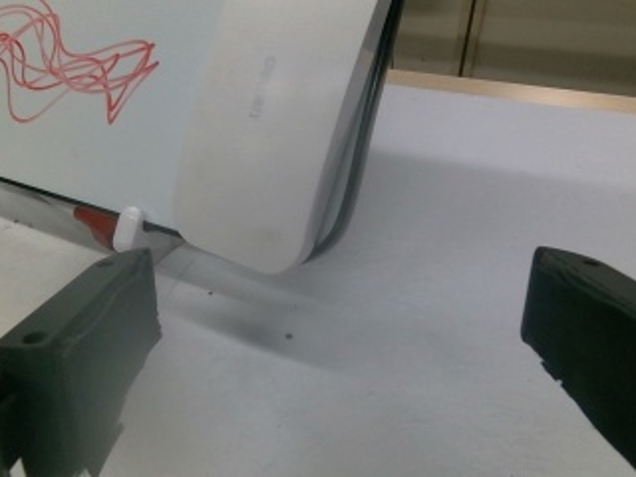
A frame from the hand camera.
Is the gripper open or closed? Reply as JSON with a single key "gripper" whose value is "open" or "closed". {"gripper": "open"}
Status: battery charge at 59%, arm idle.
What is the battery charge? 59%
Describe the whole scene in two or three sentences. Two dark gripper fingers reach in from the left and right sides, above a pale, smooth surface. Between and beyond them is a white object with rounded corners and a darker layer along its side, next to a white board with red scribbles. A small red and white item sits near the board's lower edge.
camera to the surface at <207, 440> distance pls
In meters, please. Around 0.150 meters
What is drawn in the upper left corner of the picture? Red scribbled lines
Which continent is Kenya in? Africa
